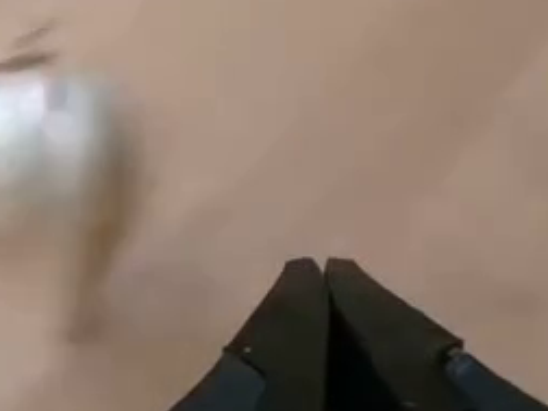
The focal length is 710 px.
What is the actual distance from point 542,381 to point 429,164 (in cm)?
6.4

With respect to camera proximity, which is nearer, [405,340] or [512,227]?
[405,340]

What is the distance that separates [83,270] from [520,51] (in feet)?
0.45

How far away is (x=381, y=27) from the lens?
200 mm

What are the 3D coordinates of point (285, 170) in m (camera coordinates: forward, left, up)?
(0.186, -0.003, 0.009)

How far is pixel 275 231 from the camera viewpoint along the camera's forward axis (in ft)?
0.60

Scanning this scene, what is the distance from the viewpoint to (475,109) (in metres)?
0.20

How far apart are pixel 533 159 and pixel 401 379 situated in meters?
0.14

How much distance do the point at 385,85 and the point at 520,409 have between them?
0.14 meters

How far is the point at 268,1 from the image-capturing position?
196mm

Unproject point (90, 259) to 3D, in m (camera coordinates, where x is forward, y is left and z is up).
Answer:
(0.174, 0.046, -0.013)

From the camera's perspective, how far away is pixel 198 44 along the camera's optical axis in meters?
0.19

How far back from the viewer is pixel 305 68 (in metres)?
0.19

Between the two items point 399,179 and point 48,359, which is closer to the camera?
point 48,359

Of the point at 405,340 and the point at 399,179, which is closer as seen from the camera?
the point at 405,340

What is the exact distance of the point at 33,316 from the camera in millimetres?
169

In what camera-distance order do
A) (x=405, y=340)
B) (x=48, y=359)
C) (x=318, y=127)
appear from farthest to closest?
(x=318, y=127)
(x=48, y=359)
(x=405, y=340)

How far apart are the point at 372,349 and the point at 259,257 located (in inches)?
4.14

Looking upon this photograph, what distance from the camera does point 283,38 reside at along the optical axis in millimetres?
194

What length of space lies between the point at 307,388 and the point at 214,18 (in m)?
0.14

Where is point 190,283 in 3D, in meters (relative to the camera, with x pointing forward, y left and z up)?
(0.176, 0.021, -0.019)

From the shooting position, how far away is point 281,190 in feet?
0.61

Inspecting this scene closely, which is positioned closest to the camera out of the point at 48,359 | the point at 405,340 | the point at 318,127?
the point at 405,340
